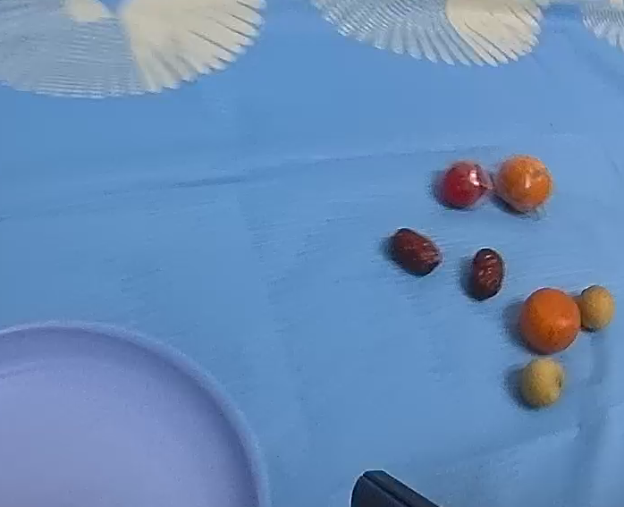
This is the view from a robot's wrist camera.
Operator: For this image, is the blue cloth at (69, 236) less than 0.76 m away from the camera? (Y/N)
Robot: Y
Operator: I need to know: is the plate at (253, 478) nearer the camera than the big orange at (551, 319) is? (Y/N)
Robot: Y
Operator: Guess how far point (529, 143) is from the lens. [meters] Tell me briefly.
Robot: Its depth is about 0.505 m.
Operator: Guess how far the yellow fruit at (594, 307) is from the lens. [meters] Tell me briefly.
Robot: Its depth is about 0.388 m.
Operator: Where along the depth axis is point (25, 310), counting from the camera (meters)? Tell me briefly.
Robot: It's 0.348 m away.
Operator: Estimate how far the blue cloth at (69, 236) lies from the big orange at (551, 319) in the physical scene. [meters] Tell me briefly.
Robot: Around 0.292 m.
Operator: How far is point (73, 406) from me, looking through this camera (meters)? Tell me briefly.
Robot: 0.305 m, roughly.
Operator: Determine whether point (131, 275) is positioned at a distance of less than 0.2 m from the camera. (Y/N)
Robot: N
